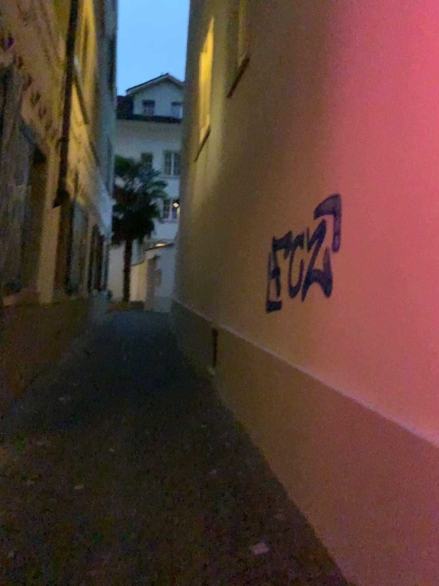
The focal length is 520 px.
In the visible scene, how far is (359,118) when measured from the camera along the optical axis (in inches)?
98.8

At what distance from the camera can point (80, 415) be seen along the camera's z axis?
15.6ft

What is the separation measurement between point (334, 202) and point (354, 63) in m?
0.69

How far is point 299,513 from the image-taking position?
9.56 feet

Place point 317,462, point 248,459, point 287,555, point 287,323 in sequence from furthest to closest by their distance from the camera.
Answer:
point 248,459, point 287,323, point 317,462, point 287,555

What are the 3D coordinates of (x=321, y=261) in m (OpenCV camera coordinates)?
(0.57, -0.17, 2.91)

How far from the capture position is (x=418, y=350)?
6.17ft

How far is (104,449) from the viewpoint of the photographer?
3984 mm

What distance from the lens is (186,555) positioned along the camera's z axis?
2546mm

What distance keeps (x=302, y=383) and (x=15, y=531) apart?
1699 millimetres

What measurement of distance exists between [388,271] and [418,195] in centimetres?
36

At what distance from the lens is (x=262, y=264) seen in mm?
4196

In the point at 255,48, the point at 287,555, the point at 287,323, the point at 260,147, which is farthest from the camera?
the point at 255,48

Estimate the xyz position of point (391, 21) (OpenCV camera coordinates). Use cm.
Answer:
(73, -115, 219)

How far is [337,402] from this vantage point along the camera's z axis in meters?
2.54

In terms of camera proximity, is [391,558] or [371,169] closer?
[391,558]

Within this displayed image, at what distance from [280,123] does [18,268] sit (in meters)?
2.54

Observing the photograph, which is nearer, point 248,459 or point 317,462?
point 317,462

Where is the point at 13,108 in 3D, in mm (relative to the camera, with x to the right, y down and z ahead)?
(-1505, -1347, 3812)

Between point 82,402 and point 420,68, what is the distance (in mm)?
4167

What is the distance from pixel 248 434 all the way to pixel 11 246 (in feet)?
7.91

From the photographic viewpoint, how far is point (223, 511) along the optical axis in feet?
9.83

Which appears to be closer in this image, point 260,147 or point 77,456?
point 77,456
